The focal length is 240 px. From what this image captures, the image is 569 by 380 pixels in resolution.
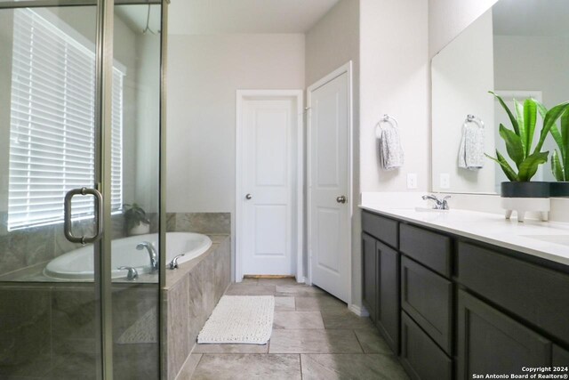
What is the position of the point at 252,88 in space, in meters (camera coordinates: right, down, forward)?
(-0.36, -1.12, 2.70)

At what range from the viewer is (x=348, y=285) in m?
2.07

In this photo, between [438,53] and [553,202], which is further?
[438,53]

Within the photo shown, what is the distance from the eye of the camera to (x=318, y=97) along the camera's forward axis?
2449 mm

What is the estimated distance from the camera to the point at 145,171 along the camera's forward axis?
4.25 ft

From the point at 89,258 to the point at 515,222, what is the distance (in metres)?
1.88

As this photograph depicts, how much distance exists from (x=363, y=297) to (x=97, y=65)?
2.11m

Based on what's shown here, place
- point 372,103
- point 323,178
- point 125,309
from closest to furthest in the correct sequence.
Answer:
point 125,309
point 372,103
point 323,178

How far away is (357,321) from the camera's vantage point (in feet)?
6.06

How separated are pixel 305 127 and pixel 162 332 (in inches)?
85.2

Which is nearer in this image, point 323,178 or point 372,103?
point 372,103

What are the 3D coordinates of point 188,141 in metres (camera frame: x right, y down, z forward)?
(-1.07, -0.53, 2.71)

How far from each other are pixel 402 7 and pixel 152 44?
195cm

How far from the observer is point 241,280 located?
2.66 meters

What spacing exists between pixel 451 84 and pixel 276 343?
7.18 ft

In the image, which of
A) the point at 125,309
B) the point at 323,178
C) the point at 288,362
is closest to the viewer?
the point at 125,309

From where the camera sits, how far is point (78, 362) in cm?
101

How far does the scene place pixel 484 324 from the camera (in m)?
0.75

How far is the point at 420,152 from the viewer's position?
6.59 ft

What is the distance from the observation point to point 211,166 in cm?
271

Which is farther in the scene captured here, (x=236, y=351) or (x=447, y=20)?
(x=447, y=20)

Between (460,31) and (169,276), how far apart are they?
2.50 meters

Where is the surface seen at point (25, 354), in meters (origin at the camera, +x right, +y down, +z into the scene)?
(-1.10, 0.70, 1.04)
